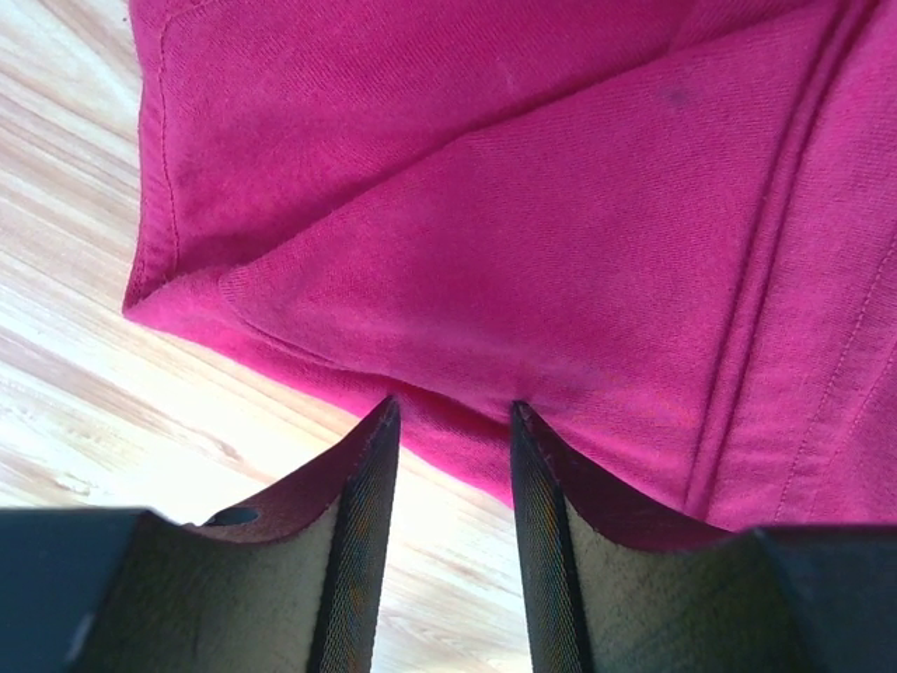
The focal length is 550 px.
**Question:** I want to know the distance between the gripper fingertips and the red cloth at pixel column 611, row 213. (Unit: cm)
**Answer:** 6.8

